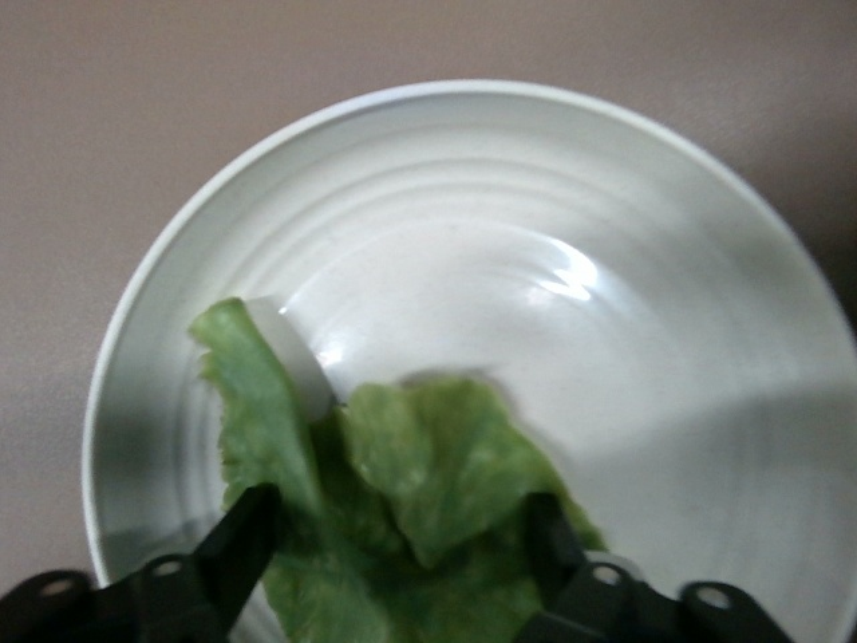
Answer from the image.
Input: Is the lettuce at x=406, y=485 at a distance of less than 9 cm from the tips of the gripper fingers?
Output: Yep.
